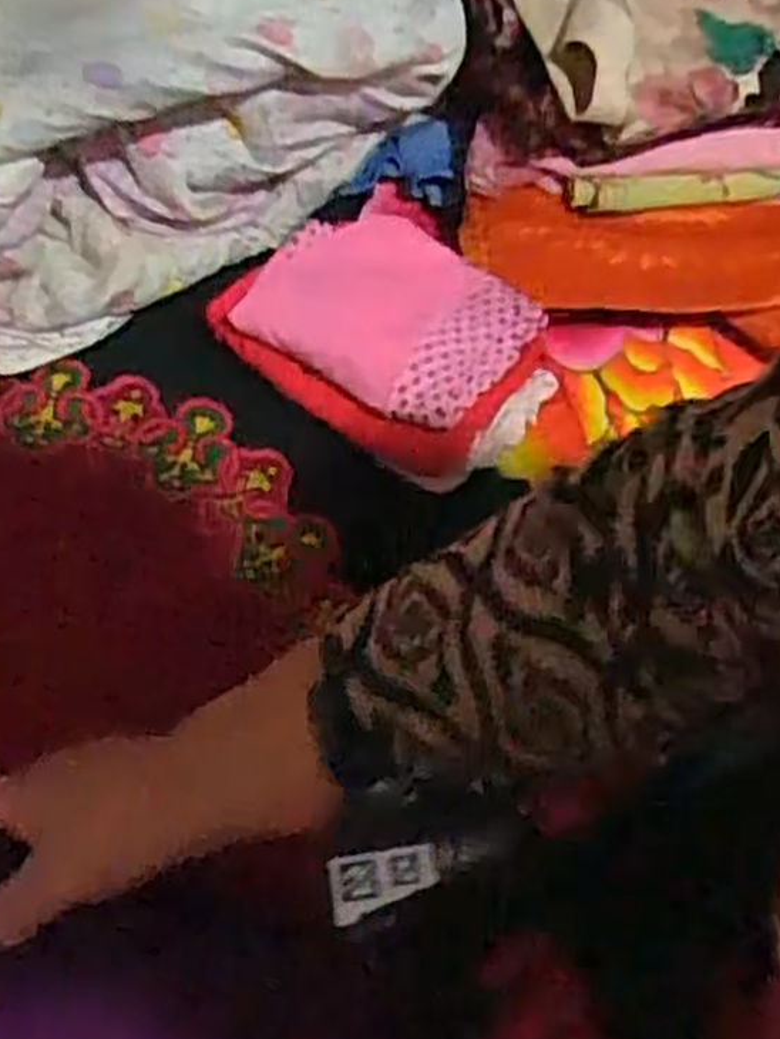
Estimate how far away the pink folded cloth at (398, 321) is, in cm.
69.4
